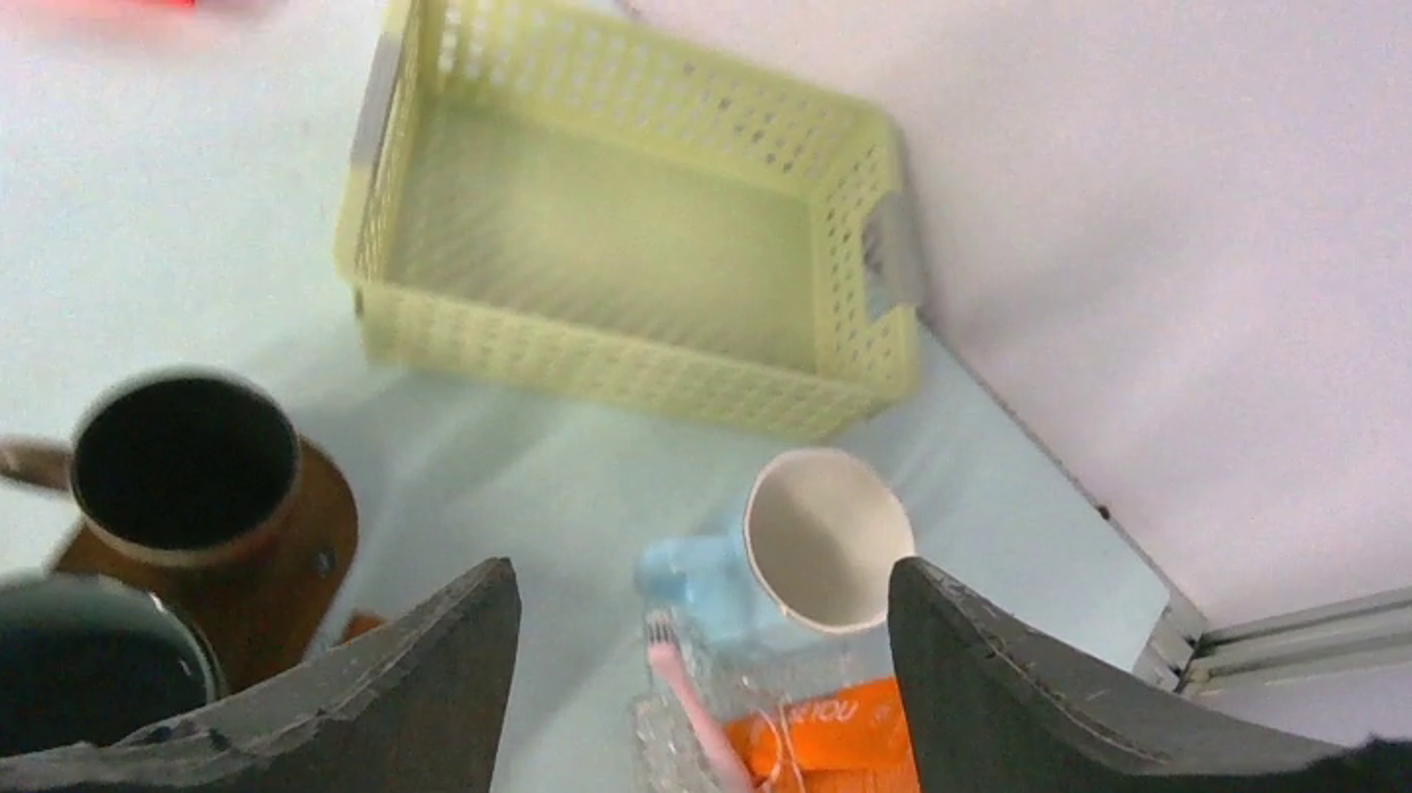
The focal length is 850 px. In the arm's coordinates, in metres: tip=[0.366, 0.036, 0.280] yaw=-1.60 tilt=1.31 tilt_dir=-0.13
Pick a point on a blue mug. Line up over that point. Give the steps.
Blue mug: at (818, 542)
Where the gripper would land: (488, 734)
Error right in the image ≈ 0.137 m
Error up in the image ≈ 0.088 m
Image right, in the arm's axes = (cos(yaw), sin(yaw)) = (cos(-1.60), sin(-1.60)) = (-0.029, -1.000)
Image up, in the arm's axes = (-sin(yaw), cos(yaw)) = (1.000, -0.029)
Move = error right · image right + error up · image up = 0.137 · (-0.029, -1.000) + 0.088 · (1.000, -0.029) = (0.084, -0.140) m
Goal = tip + move = (0.366, 0.036) + (0.084, -0.140) = (0.450, -0.104) m
Distance to move = √(0.084² + (-0.140)²) = 0.163 m
Lined up before the move (within 0.02 m)? 0.163 ≥ 0.02, so no
